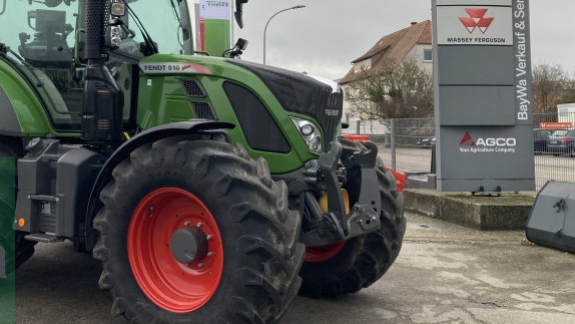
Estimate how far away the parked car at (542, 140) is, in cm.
986.7
